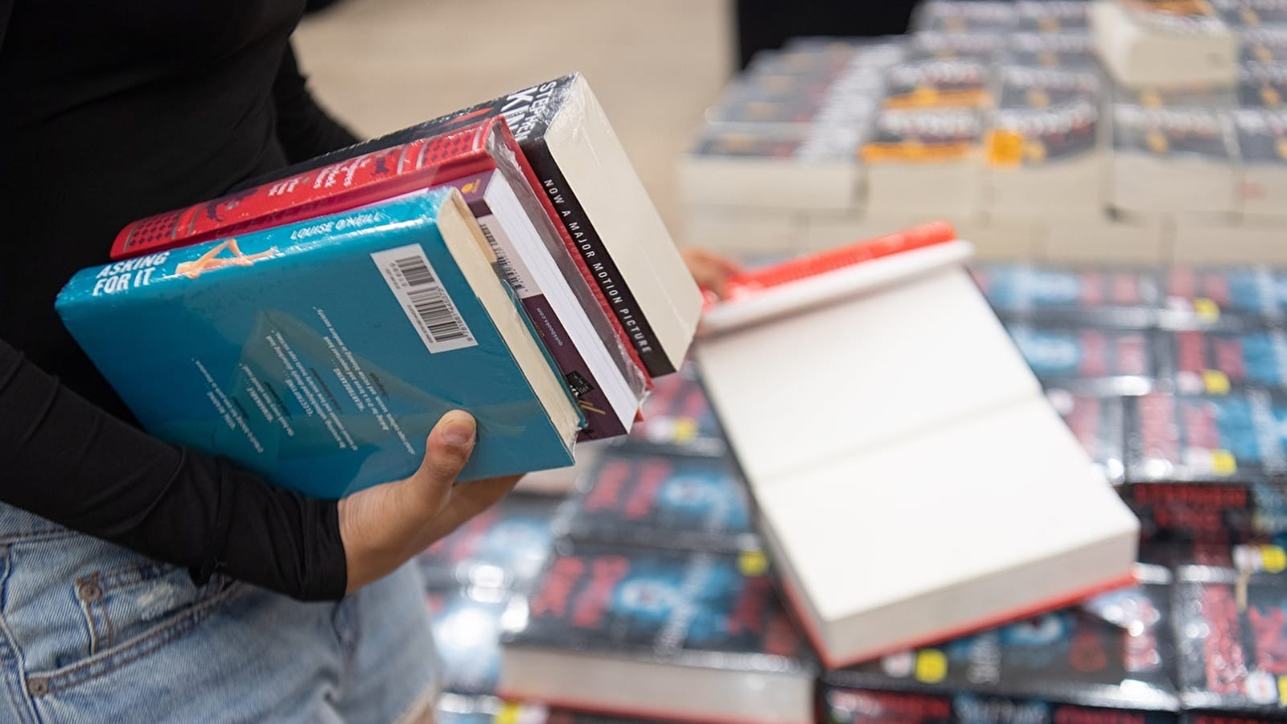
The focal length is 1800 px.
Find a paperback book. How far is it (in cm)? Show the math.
Position in the image: (327, 348)
Edge pixels: (64, 321), (555, 368)
Span in the image = √((555 − 64)² + (368 − 321)²) = 493 px
Real span ≈ 19.9 cm
Depth = focal length × real span / span in the image = 1800 × 19.9 / 493 = 72.7 cm
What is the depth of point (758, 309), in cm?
103.2
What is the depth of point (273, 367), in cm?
74.1
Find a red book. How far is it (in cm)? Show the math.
Position in the image: (362, 194)
Edge pixels: (119, 236), (544, 194)
Span in the image = √((544 − 119)² + (236 − 194)²) = 427 px
Real span ≈ 17.0 cm
Depth = focal length × real span / span in the image = 1800 × 17.0 / 427 = 71.7 cm
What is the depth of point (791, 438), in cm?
101.4
